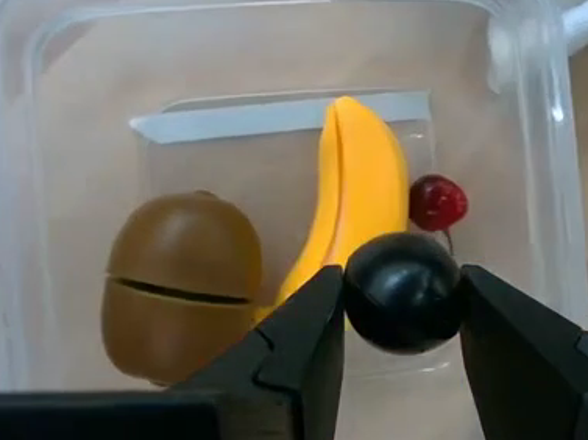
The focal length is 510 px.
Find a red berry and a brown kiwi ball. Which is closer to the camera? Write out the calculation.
Red berry: pixel (439, 198), depth ≈ 20.2 cm
Brown kiwi ball: pixel (184, 262), depth ≈ 16.4 cm
Depths: 16.4 < 20.2
Answer: brown kiwi ball
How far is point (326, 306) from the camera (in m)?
0.083
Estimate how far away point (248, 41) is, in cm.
21.2
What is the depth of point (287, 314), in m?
0.080
